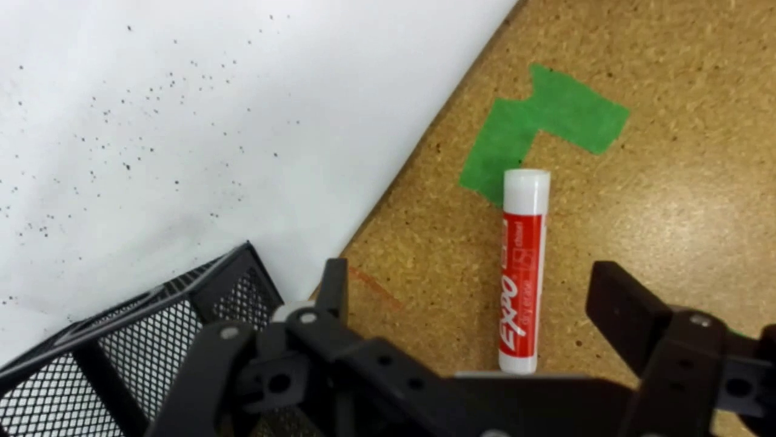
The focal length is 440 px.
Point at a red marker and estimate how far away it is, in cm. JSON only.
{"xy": [522, 273], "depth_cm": 18.2}
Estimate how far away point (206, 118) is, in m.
0.182
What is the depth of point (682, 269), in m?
0.197
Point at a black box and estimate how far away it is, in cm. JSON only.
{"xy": [130, 318], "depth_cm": 15.9}
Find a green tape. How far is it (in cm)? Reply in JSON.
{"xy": [579, 112], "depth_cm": 18.1}
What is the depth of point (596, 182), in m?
0.189
